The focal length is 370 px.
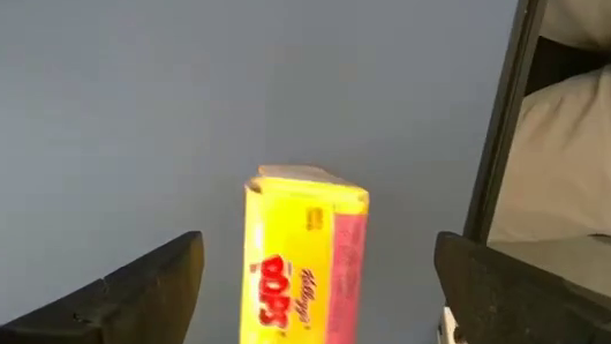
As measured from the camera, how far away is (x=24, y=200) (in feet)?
0.78

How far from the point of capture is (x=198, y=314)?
10.12 inches

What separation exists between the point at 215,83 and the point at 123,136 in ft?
0.23

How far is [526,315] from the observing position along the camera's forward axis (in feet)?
0.24

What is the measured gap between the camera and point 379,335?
272 mm

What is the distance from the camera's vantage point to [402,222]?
265 mm

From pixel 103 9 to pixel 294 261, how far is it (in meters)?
0.21

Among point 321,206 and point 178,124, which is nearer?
point 321,206

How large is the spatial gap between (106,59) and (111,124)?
0.04 meters

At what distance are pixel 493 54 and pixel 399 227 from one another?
13.4 cm

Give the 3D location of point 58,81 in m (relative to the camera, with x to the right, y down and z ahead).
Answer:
(-0.160, -0.059, 0.234)

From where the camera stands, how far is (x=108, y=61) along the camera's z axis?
0.24 meters

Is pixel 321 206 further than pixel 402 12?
No

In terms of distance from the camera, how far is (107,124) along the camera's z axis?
0.785 ft

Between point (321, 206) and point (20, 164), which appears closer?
point (321, 206)

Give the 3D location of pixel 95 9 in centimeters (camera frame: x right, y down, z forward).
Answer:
(-13.4, -10.3, 23.2)

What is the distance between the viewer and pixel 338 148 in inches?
10.06

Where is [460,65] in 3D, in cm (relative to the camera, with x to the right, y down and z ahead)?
(10.5, -7.2, 25.9)

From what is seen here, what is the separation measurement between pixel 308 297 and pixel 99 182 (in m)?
0.18

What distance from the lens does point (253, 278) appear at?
13.0 centimetres

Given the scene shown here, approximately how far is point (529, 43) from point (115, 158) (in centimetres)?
29.0
